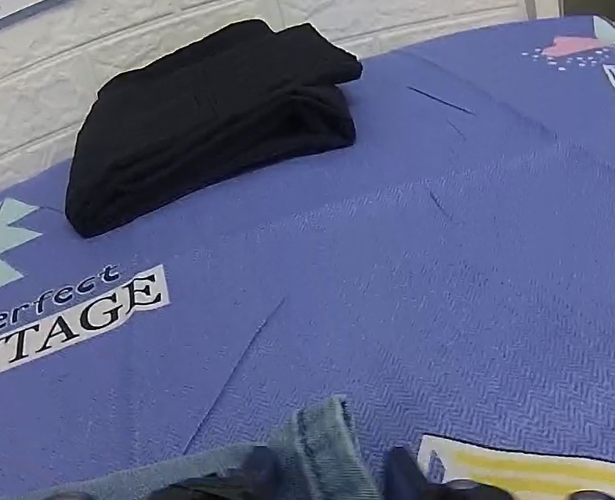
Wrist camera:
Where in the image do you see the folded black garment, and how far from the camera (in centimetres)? (211,120), 36.2 centimeters
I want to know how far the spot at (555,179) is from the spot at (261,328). 16.7 centimeters
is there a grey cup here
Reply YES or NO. NO
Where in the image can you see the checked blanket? The camera can't see the checked blanket from here.
